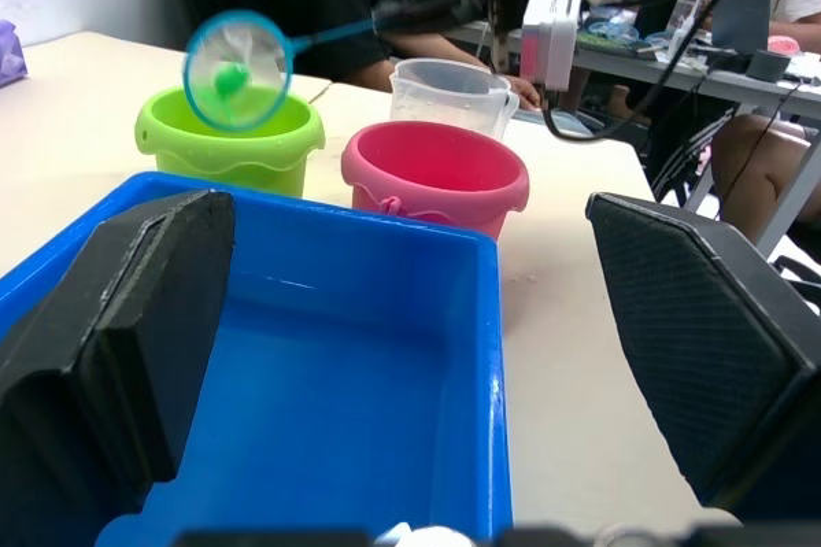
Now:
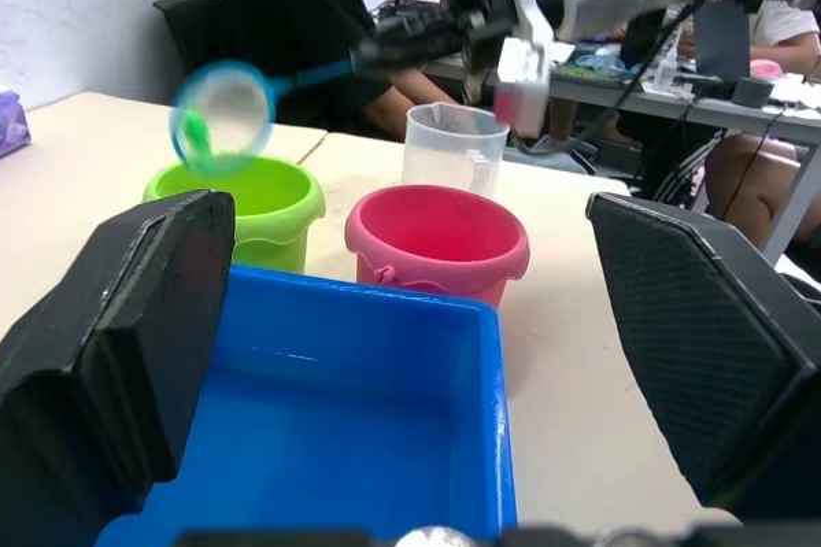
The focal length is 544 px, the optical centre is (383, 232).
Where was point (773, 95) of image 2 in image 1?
[789, 70]
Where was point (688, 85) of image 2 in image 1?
[702, 57]
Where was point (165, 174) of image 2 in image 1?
[160, 99]
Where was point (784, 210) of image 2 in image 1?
[789, 192]
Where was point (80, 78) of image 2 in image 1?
[79, 17]
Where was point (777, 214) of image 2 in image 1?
[782, 194]
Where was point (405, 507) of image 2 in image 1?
[394, 433]
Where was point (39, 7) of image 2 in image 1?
out of view
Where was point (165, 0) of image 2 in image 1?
out of view
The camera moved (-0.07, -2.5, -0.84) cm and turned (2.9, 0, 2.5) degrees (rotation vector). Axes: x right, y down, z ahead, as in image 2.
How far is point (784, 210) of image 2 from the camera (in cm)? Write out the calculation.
In image 1: (789, 192)
Lens distortion: small
Without the rotation = (789, 192) rotated by (-2.9, 0, -2.5) degrees = (786, 202)
Shift in y = 202 - 210 = -8 px, too small to triangulate
Estimated depth ≈ 111.9 cm
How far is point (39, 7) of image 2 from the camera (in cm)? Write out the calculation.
In image 1: out of view, so can't triangulate
Estimated depth ≈ 74.4 cm
